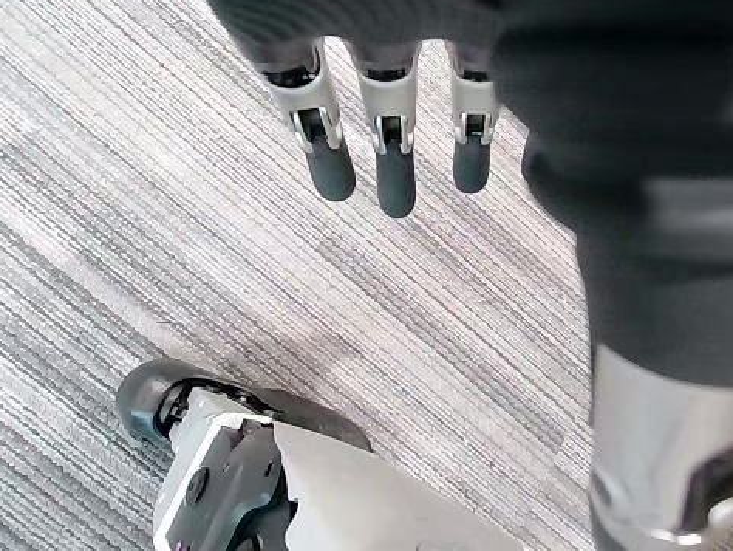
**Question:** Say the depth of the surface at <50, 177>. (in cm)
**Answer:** 46.5 centimetres

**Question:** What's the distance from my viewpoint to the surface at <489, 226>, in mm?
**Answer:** 514 millimetres

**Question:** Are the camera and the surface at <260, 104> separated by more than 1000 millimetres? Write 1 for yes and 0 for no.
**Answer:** 0

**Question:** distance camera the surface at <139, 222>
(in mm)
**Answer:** 468 millimetres

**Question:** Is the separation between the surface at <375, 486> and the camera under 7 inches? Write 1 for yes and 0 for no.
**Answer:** 1

